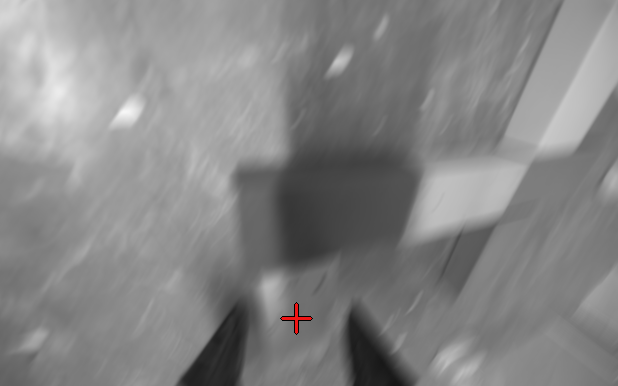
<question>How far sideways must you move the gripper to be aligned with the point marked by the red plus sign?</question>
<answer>Left by 0.001 m.</answer>
